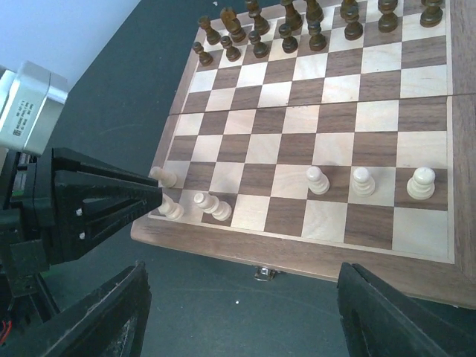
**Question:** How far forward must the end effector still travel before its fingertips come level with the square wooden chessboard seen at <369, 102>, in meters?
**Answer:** 0.171m.

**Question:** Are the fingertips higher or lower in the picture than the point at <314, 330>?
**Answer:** Higher.

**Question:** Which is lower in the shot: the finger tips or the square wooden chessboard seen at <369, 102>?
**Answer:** The finger tips.

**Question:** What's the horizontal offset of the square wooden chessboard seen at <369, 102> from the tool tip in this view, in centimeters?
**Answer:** 10.4cm to the right.

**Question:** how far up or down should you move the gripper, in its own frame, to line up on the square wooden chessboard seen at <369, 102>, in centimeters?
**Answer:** 2.5cm up.

